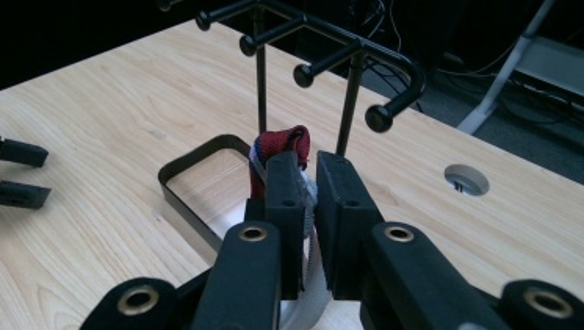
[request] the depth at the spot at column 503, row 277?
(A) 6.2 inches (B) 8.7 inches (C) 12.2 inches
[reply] (C) 12.2 inches
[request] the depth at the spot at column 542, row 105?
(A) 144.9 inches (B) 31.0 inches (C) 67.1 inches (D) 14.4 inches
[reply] (C) 67.1 inches
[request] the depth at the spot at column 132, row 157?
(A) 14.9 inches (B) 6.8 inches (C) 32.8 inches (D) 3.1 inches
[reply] (A) 14.9 inches
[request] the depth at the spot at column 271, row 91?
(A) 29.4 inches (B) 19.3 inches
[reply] (B) 19.3 inches
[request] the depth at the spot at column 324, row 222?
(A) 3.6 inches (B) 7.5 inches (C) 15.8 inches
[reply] (A) 3.6 inches
